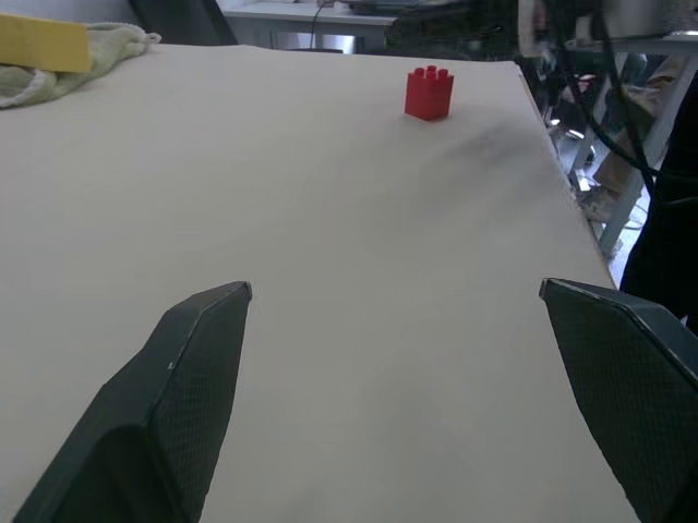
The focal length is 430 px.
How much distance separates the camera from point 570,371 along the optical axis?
0.291 ft

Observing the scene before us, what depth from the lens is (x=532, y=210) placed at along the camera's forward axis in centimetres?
27.7

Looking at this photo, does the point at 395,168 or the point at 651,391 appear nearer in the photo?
the point at 651,391

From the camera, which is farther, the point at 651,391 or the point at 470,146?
the point at 470,146

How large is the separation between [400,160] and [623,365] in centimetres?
28.2

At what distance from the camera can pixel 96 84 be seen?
1.630ft

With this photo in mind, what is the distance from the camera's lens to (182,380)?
6.4 centimetres

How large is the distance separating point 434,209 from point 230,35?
938mm

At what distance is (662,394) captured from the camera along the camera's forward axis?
0.064 meters

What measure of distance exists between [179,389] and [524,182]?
0.301 meters

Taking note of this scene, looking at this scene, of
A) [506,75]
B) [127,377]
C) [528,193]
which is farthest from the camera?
[506,75]

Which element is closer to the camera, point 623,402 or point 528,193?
point 623,402

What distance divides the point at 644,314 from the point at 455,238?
0.176 meters

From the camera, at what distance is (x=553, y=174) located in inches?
12.73

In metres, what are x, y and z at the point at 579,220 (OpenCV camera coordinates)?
(0.146, -0.027, 0.270)

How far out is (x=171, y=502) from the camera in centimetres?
6.1

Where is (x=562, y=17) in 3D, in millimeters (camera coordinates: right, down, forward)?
(140, -161, 278)

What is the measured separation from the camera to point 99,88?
480mm

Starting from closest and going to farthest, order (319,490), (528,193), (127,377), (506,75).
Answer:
(127,377) → (319,490) → (528,193) → (506,75)

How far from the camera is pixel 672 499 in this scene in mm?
61

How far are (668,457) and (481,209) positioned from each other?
225mm

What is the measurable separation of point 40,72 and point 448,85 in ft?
1.399

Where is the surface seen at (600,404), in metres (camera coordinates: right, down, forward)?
(0.046, 0.026, 0.078)
